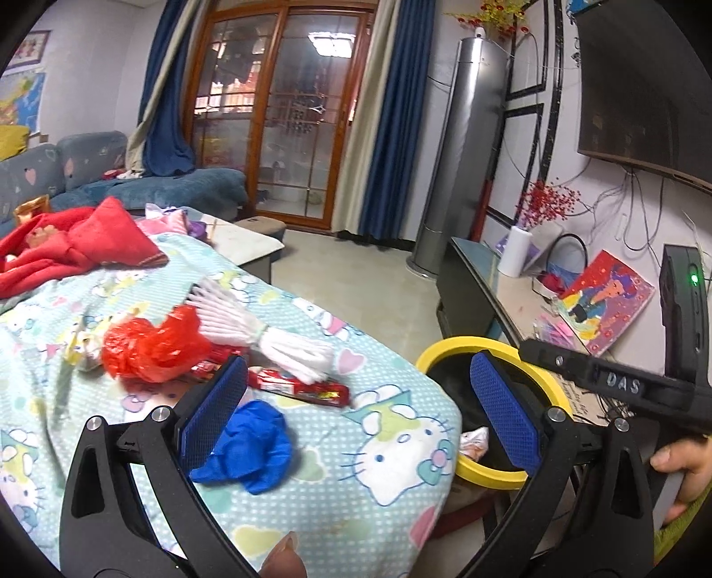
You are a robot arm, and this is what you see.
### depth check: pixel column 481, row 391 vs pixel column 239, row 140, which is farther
Pixel column 239, row 140 is further.

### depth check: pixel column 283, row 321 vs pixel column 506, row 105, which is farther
Pixel column 506, row 105 is further.

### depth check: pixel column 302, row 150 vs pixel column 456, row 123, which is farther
Pixel column 302, row 150 is further.

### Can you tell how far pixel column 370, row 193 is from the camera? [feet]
6.3 ft, roughly.

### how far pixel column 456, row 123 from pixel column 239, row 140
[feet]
About 6.1 ft apart.

